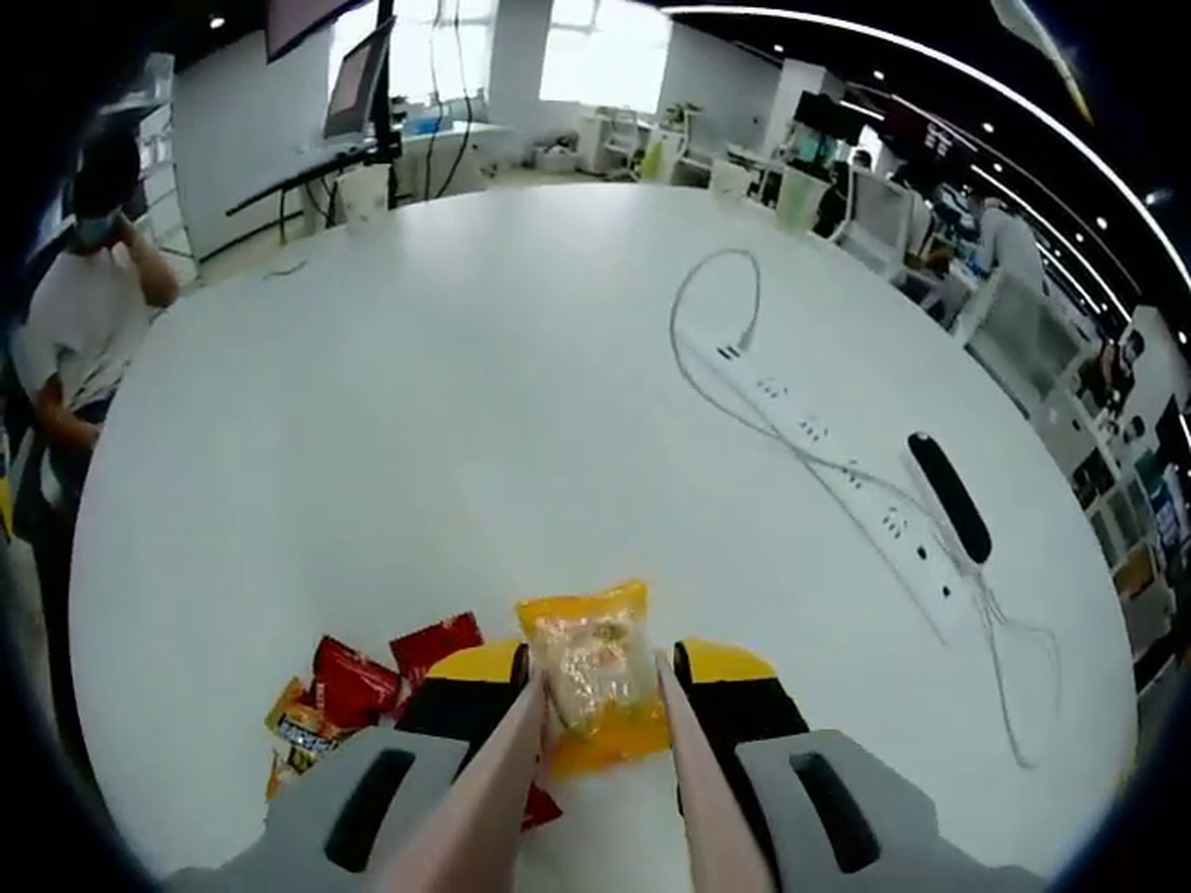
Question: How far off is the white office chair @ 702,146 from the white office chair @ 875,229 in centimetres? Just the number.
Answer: 201.5

